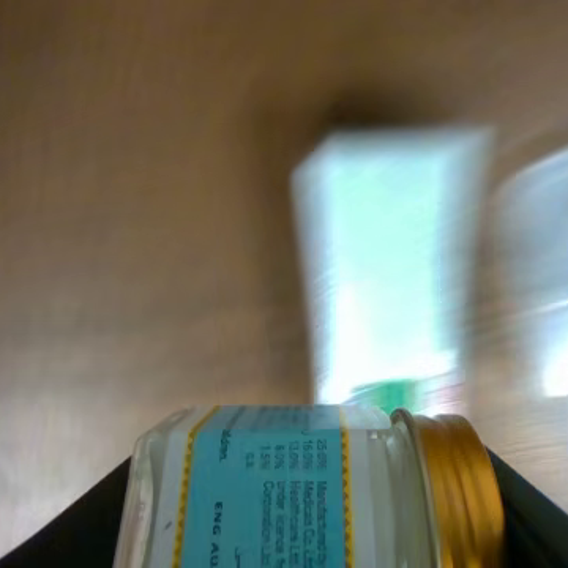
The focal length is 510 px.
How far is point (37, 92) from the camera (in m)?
0.18
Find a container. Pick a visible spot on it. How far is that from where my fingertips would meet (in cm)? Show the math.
Where the fingertips would meet: at (311, 466), depth ≈ 9.5 cm
Container: at (273, 486), depth ≈ 6.4 cm
Forward = object depth − fingertip depth = 6.4 − 9.5 = -3.1 cm
Right of the fingertips ≈ -0.4 cm
Down from the fingertips ≈ -0.9 cm
Total distance = √(forward² + right² + down²) = √((-3.1)² + (-0.4)² + (-0.9)²) = 3.3 cm
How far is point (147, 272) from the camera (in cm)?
20.5
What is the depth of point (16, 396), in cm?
22.2
